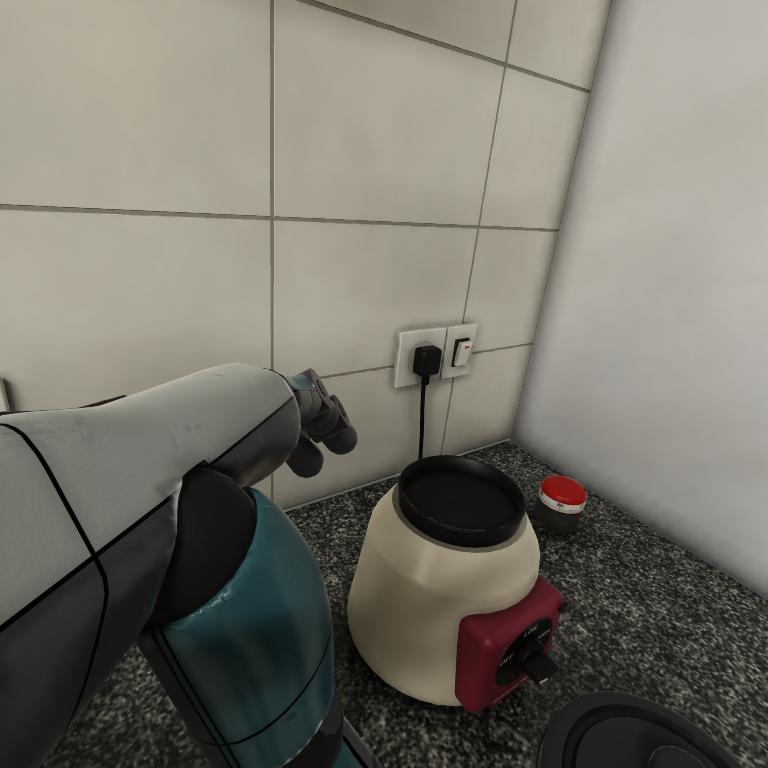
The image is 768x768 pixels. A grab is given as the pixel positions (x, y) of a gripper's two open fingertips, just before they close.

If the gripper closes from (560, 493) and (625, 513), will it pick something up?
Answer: No

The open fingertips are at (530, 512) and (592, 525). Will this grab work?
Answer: No

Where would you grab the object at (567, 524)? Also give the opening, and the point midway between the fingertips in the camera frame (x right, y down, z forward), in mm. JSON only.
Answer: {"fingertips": [[530, 493], [590, 514]], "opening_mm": 82, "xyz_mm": [248, 170, 665]}

